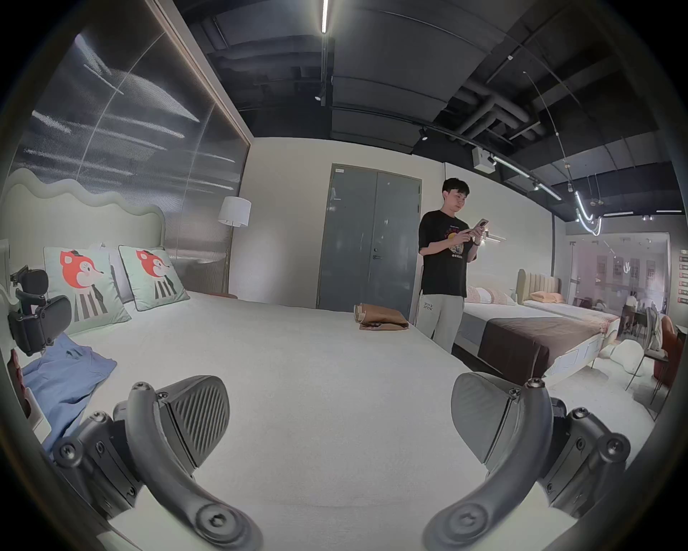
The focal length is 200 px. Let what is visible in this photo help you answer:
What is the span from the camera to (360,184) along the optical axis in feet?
9.419

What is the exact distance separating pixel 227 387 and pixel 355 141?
3390 mm

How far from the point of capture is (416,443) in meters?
0.295

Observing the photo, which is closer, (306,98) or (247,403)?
(247,403)

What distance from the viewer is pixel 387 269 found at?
300.5 cm

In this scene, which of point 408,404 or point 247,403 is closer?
point 247,403

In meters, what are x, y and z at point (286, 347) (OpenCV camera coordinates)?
(-0.210, 0.256, 0.694)

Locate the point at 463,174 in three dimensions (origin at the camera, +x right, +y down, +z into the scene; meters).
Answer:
(2.161, -1.846, 2.968)

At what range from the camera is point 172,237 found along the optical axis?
4.738 feet

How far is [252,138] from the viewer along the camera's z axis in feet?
8.481

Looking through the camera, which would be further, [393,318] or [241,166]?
[241,166]

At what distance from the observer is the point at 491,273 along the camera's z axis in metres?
3.135

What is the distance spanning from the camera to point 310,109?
2684 mm

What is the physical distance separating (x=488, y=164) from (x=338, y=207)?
300.6 cm

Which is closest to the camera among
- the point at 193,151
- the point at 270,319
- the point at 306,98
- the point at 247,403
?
the point at 247,403

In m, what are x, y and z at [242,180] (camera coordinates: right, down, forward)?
(-1.589, -1.494, 2.711)

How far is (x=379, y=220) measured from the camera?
2937mm

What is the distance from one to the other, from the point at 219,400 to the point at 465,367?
0.800m

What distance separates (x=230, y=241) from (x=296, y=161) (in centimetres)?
156.6

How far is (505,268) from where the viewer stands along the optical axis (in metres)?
3.146

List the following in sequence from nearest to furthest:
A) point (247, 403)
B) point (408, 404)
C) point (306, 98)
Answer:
point (247, 403)
point (408, 404)
point (306, 98)

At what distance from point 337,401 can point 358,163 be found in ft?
10.390

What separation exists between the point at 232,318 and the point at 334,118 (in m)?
2.764
